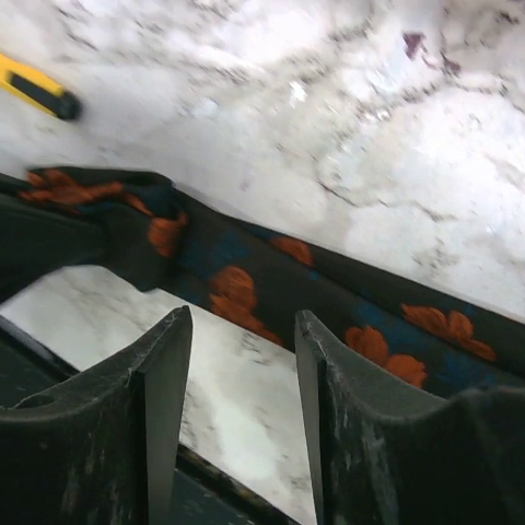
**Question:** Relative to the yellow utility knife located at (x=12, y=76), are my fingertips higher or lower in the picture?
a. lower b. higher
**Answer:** a. lower

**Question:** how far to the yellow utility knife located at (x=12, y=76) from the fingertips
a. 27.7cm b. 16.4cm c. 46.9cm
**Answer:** b. 16.4cm

